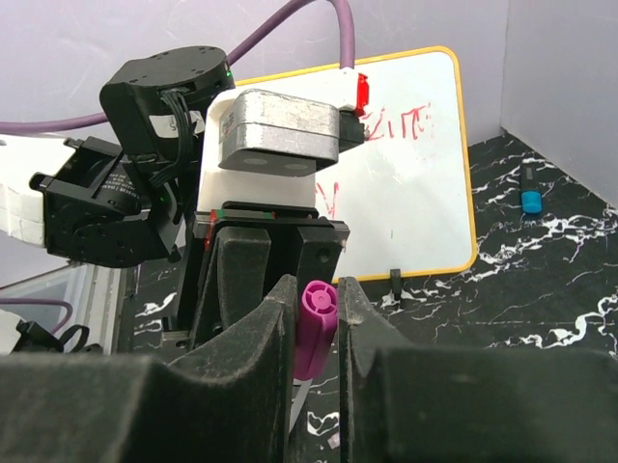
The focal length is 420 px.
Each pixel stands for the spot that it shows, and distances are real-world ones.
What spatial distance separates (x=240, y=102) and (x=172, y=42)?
49.9 cm

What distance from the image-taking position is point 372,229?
1.761ft

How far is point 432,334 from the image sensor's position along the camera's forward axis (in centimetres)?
49.1

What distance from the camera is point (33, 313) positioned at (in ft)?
2.258

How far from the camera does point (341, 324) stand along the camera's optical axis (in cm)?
9.7

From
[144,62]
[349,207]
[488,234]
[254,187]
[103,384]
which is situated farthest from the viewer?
[488,234]

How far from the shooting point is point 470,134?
2.543 feet

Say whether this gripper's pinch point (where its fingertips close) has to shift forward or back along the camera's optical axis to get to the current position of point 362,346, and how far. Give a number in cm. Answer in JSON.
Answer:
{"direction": "back", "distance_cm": 6.8}

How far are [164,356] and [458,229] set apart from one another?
1.289 ft

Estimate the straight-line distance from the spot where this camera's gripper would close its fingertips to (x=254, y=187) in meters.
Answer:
0.066

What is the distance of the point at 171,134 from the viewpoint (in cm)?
23.1

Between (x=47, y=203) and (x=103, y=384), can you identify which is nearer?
(x=103, y=384)

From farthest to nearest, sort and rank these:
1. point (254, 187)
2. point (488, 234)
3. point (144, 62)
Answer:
1. point (488, 234)
2. point (144, 62)
3. point (254, 187)

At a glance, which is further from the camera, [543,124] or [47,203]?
[543,124]

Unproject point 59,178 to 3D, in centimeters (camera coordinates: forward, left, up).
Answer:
(27.1, 15.4, 3.3)

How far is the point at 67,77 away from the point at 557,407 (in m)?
0.679

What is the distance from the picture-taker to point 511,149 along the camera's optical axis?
71.8cm

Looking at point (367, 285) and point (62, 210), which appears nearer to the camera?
point (62, 210)

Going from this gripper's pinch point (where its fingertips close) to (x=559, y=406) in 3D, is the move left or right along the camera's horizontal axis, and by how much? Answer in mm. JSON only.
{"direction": "right", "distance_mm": 16}

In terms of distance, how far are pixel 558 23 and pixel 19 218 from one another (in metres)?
0.684

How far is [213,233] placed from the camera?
0.188 m

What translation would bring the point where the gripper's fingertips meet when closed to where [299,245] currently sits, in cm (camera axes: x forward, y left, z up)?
(4.6, 0.7, 1.3)

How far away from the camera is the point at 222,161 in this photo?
0.568ft

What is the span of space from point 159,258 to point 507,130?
714 millimetres

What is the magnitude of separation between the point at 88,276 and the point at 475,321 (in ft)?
2.016

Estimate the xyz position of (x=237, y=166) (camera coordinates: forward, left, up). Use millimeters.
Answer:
(176, 29, 27)

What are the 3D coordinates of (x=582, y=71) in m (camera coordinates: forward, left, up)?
(0.562, -0.387, 0.226)
